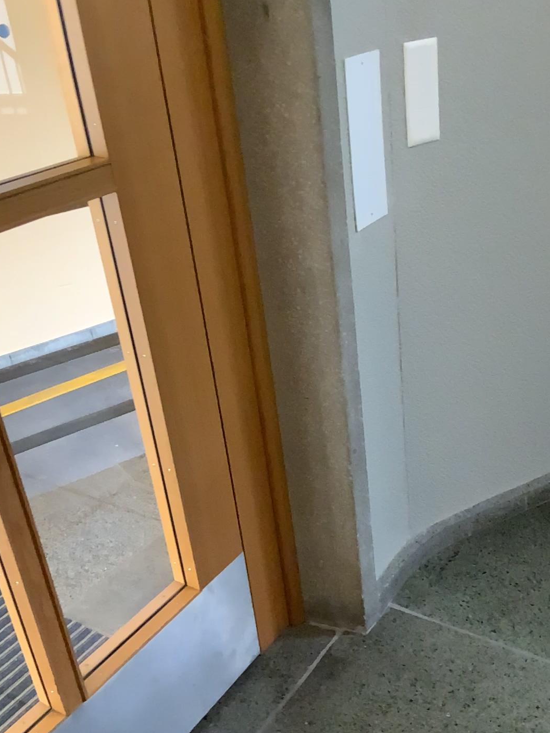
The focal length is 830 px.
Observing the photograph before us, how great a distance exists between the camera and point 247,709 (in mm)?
1850

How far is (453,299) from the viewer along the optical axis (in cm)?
203

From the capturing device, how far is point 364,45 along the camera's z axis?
64.8 inches

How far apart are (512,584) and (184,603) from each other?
887 millimetres

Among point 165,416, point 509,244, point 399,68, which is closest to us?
point 165,416

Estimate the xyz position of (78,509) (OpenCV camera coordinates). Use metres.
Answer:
(-0.63, 0.46, 2.66)

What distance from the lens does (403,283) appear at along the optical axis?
1920 millimetres

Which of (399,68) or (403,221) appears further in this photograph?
(403,221)

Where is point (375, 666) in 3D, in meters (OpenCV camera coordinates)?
(0.24, 0.70, 1.91)

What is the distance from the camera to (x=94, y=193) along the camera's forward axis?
4.50 ft

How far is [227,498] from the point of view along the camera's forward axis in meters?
1.81

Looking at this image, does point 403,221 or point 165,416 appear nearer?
point 165,416

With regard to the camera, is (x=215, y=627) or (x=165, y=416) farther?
(x=215, y=627)

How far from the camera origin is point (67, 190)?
1320mm

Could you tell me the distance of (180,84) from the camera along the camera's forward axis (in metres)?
1.47

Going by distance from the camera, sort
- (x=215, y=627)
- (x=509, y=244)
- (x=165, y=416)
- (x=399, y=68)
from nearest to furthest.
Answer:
(x=165, y=416) → (x=399, y=68) → (x=215, y=627) → (x=509, y=244)

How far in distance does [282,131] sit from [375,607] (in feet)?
3.80

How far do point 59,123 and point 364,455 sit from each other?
0.95 m

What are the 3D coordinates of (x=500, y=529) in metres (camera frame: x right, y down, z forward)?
(0.64, 0.46, 2.31)

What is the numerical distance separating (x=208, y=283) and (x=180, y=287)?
3.3 inches

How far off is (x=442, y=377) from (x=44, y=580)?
1119 mm

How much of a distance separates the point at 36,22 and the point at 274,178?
49cm

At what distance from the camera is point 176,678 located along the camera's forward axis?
5.71 ft
